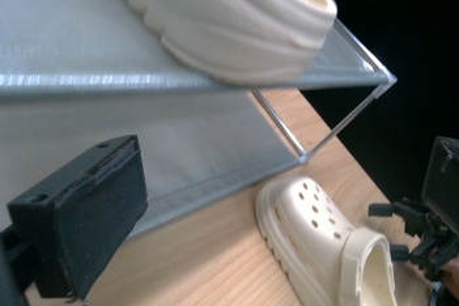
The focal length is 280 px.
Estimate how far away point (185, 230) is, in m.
0.300
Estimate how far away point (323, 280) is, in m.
0.306
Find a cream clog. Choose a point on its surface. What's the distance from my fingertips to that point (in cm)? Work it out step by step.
Where the fingertips would meet: at (279, 136), depth ~ 10.8 cm
Cream clog: at (332, 255), depth ~ 30.2 cm
Ahead = object depth - fingertip depth = 30.2 - 10.8 = 19.4 cm
Right of the fingertips ~ 6.6 cm
Down from the fingertips ~ 11.8 cm
Distance = sqrt(ahead**2 + right**2 + down**2) = sqrt(19.4**2 + 6.6**2 + 11.8**2) = 23.6 cm
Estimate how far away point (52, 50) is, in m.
0.100
